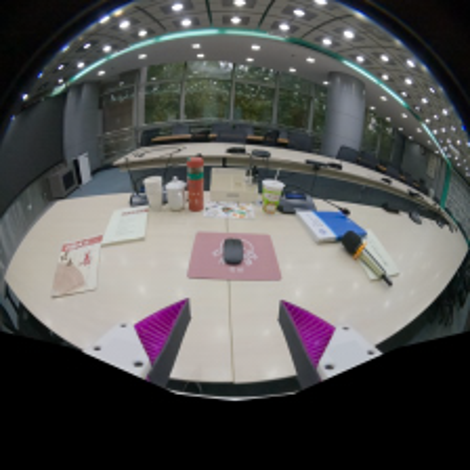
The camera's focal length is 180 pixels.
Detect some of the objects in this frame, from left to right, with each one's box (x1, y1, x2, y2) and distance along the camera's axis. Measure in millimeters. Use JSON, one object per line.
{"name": "illustrated paper booklet", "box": [103, 206, 149, 245], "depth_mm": 641}
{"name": "black microphone", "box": [126, 155, 149, 206], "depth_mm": 770}
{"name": "white paper cup", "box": [143, 176, 162, 212], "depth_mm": 676}
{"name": "white lidded mug", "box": [166, 176, 187, 210], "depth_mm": 689}
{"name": "pink mouse pad", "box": [187, 233, 281, 281], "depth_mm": 550}
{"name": "red bottle", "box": [187, 157, 204, 212], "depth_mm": 648}
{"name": "illustrated paper booklet", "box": [204, 201, 254, 218], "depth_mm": 789}
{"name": "beige box", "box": [210, 168, 258, 204], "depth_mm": 854}
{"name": "black computer mouse", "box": [222, 239, 243, 264], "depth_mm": 557}
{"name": "white paper cup", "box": [262, 180, 285, 214], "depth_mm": 704}
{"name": "illustrated paper booklet", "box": [296, 210, 367, 243], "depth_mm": 678}
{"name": "black microphone", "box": [304, 159, 342, 170], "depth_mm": 1764}
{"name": "blue folder", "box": [315, 212, 367, 241], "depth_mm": 712}
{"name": "black microphone", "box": [342, 231, 392, 285], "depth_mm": 548}
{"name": "illustrated paper booklet", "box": [361, 229, 399, 279], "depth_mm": 612}

